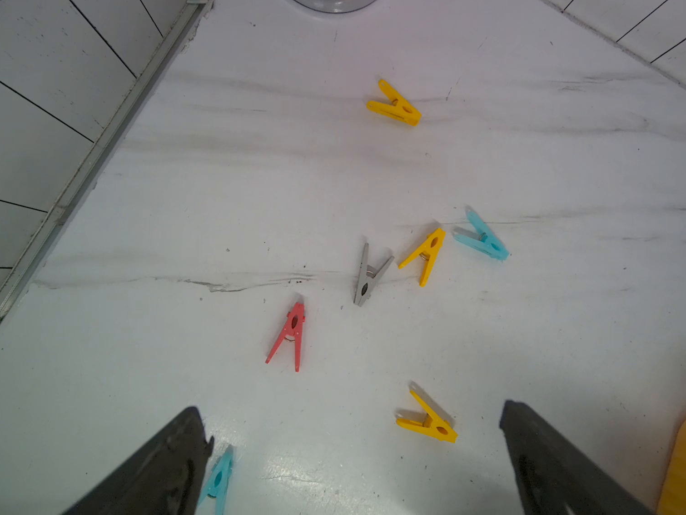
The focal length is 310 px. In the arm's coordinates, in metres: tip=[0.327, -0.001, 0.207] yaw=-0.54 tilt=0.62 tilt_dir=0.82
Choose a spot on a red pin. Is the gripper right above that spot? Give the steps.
Red pin: pixel (296, 315)
Spot straight below the gripper: (311, 329)
Error right in the picture ≈ -0.014 m
Error up in the picture ≈ 0.013 m
Picture right, in the arm's axes = (cos(yaw), sin(yaw)) = (cos(-0.54), sin(-0.54)) = (0.858, -0.514)
Picture up, in the arm's axes = (-sin(yaw), cos(yaw)) = (0.514, 0.858)
Move = error right * picture right + error up * picture up = -0.014 * (0.858, -0.514) + 0.013 * (0.514, 0.858) = (-0.005, 0.018) m
Goal = tip + move = (0.327, -0.001) + (-0.005, 0.018) = (0.322, 0.017) m
Distance to move = sqrt((-0.005)^2 + 0.018^2) = 0.019 m
Lined up (within 0.02 m)? 0.019 < 0.02, so yes
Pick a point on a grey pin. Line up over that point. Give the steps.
Grey pin: pixel (369, 277)
Spot straight below the gripper: (311, 329)
Error right in the picture ≈ 0.053 m
Error up in the picture ≈ 0.044 m
Picture right, in the arm's axes = (cos(yaw), sin(yaw)) = (cos(-0.54), sin(-0.54)) = (0.858, -0.514)
Picture up, in the arm's axes = (-sin(yaw), cos(yaw)) = (0.514, 0.858)
Move = error right * picture right + error up * picture up = 0.053 * (0.858, -0.514) + 0.044 * (0.514, 0.858) = (0.068, 0.011) m
Goal = tip + move = (0.327, -0.001) + (0.068, 0.011) = (0.395, 0.010) m
Distance to move = sqrt(0.068^2 + 0.011^2) = 0.069 m
Lined up before the move (within 0.02 m)? 0.069 >= 0.02, so no
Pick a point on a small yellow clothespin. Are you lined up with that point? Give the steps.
Small yellow clothespin: pixel (436, 428)
Spot straight below the gripper: (311, 329)
Error right in the picture ≈ 0.113 m
Error up in the picture ≈ -0.083 m
Picture right, in the arm's axes = (cos(yaw), sin(yaw)) = (cos(-0.54), sin(-0.54)) = (0.858, -0.514)
Picture up, in the arm's axes = (-sin(yaw), cos(yaw)) = (0.514, 0.858)
Move = error right * picture right + error up * picture up = 0.113 * (0.858, -0.514) + (-0.083) * (0.514, 0.858) = (0.054, -0.129) m
Goal = tip + move = (0.327, -0.001) + (0.054, -0.129) = (0.381, -0.130) m
Distance to move = sqrt(0.054^2 + (-0.129)^2) = 0.140 m
Lined up (within 0.02 m)? 0.140 >= 0.02, so no
